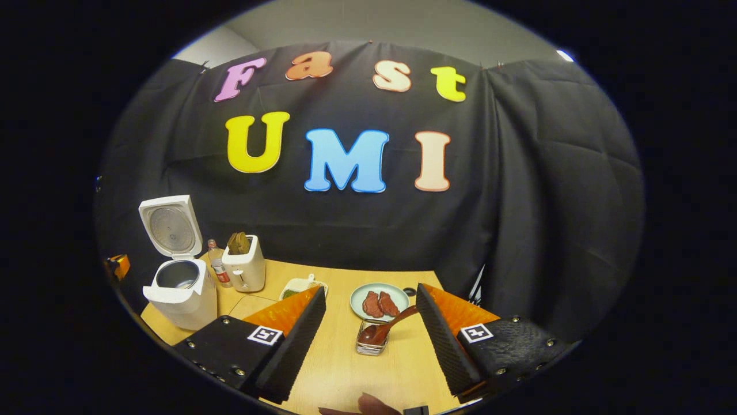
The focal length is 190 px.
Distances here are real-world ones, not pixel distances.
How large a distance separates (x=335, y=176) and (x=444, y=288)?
2.756 ft

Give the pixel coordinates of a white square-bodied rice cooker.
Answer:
(179,291)

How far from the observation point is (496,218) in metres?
0.710

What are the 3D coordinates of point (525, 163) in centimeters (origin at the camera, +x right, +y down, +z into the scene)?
(64.9, -22.6, 54.6)

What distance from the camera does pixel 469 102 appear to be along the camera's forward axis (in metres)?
0.695

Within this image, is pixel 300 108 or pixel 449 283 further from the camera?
pixel 449 283

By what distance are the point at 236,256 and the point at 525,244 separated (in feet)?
3.518

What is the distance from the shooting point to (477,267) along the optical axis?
0.770 metres

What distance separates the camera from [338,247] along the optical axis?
0.848m

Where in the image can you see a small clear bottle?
(218,264)

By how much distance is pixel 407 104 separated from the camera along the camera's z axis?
0.695 m

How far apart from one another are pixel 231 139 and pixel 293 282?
74.8cm

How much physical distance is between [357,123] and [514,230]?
835 millimetres

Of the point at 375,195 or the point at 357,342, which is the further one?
the point at 375,195

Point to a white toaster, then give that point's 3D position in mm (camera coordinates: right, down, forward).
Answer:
[246, 269], at (-406, 216, 480)

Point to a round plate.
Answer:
(380,301)

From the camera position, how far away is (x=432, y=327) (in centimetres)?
9.5

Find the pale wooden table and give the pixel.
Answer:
[339, 369]

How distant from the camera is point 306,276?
68.3 centimetres

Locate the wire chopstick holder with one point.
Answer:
(372, 351)

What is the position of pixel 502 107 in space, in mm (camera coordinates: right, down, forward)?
(666, -592, 607)

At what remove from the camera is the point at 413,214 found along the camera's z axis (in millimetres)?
828

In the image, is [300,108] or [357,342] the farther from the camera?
[300,108]
